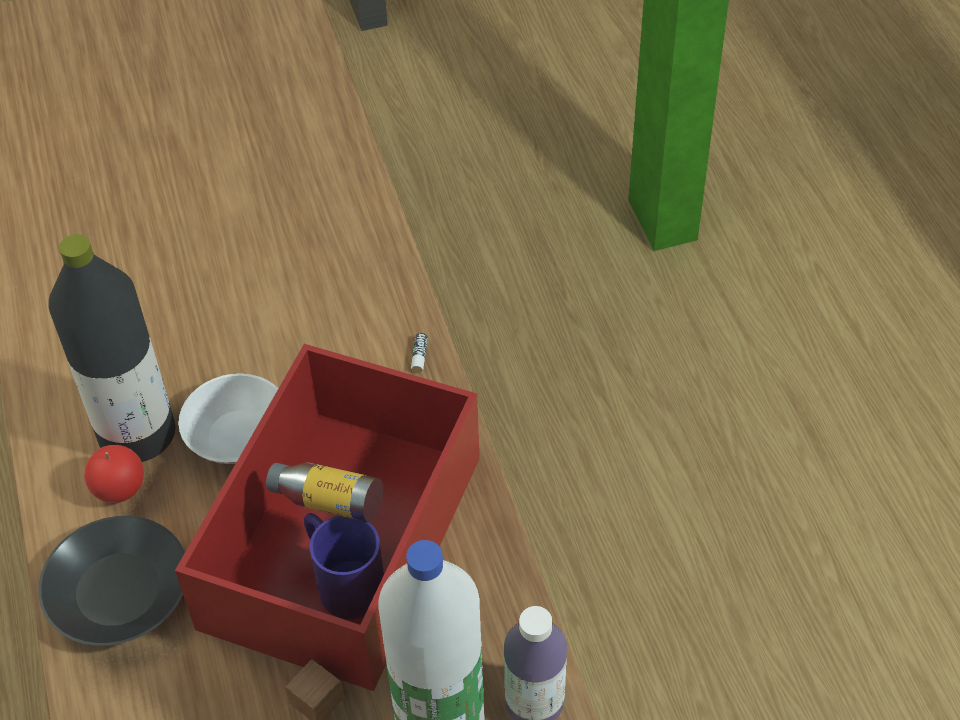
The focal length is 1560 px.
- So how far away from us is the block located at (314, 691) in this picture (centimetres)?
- approx. 152 cm
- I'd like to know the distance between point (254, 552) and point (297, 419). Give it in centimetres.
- approx. 15 cm
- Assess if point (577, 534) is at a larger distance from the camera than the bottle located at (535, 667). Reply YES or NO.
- YES
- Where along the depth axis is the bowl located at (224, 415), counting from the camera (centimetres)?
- approx. 177 cm
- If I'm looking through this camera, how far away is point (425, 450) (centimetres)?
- approx. 174 cm
